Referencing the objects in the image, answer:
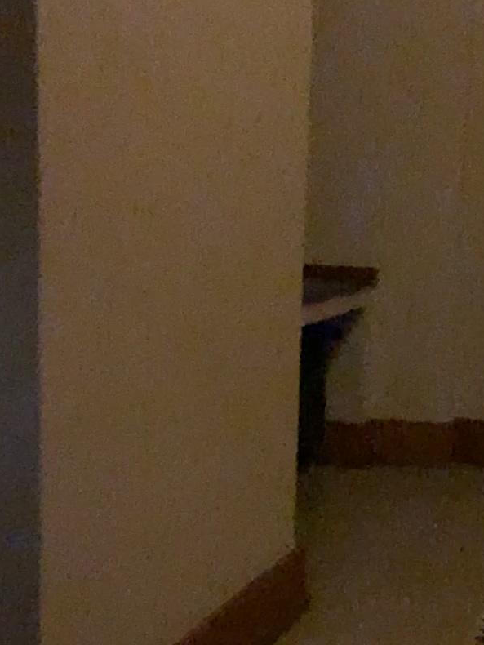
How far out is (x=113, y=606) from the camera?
9.62ft

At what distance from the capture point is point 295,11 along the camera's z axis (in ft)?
12.9

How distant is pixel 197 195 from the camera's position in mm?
3252

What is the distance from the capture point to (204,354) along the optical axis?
337cm

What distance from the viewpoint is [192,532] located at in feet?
11.0

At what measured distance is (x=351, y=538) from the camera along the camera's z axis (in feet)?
15.9

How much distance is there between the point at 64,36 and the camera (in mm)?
2627

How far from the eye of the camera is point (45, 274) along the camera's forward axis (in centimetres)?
263

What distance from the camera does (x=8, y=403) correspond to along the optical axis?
260cm
